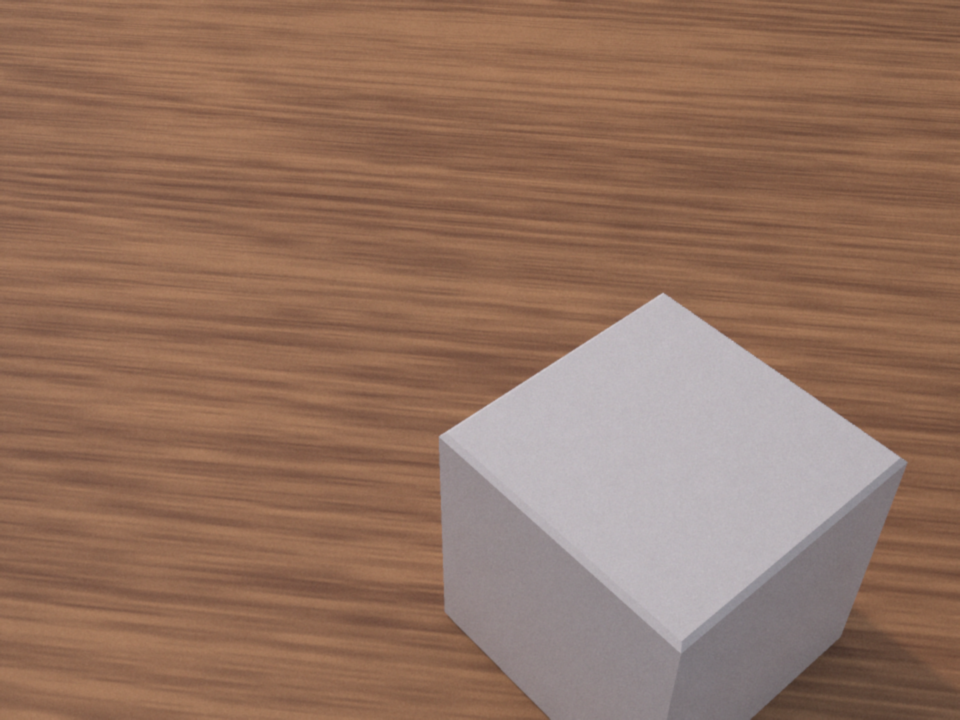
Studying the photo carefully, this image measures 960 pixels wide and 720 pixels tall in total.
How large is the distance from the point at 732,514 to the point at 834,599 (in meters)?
0.04

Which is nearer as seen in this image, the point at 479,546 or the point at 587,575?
the point at 587,575

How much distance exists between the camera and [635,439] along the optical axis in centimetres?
19.4

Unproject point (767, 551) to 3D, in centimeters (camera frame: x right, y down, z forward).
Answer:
(4.2, 2.8, 17.9)

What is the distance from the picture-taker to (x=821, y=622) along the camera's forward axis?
0.696 feet

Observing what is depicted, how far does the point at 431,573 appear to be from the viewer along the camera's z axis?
239mm

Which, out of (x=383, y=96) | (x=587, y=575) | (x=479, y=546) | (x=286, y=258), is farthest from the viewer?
(x=383, y=96)

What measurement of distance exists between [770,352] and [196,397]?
13.0 cm

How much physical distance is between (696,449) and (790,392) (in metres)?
0.02

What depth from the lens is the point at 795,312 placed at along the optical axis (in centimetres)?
29.1

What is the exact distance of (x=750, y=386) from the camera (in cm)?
20.3

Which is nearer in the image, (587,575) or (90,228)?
(587,575)

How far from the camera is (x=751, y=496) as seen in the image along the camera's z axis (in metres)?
0.19

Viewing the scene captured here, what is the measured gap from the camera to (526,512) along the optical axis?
0.18 metres

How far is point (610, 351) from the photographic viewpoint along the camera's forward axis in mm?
208

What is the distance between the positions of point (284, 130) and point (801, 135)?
0.14 m

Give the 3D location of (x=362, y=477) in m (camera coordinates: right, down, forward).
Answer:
(-0.024, 0.024, 0.256)
